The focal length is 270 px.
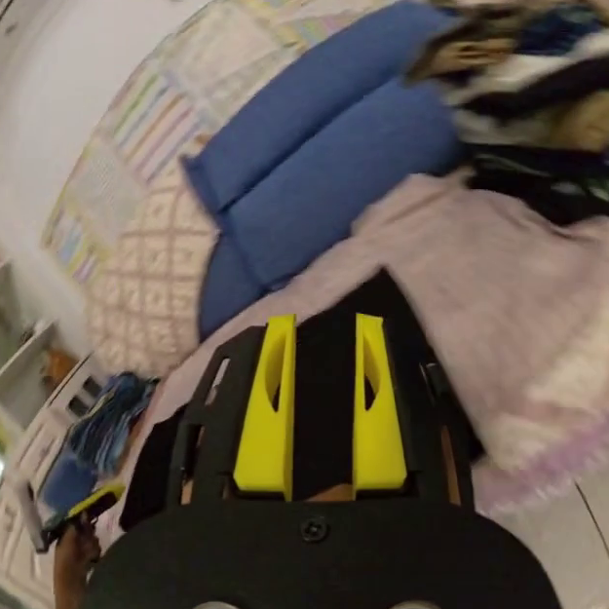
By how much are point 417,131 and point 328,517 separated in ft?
2.76

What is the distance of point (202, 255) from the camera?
94.4 cm

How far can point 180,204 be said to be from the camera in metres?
0.94

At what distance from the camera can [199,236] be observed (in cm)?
93.7

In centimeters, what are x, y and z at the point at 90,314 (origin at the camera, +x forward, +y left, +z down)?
(128.1, 119.5, 3.3)

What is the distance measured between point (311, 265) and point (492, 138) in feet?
1.95

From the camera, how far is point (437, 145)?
24.58 inches

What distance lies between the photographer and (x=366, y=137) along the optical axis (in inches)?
27.22

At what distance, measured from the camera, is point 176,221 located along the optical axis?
0.95 meters

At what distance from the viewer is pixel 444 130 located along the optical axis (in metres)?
0.60

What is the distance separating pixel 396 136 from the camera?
0.66 metres

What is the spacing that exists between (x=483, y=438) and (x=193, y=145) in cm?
153.9

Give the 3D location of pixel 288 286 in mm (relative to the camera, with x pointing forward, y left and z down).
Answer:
(848, 49, -55)

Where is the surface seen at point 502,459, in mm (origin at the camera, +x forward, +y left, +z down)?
(194, -189, 150)

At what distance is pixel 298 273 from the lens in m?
0.87
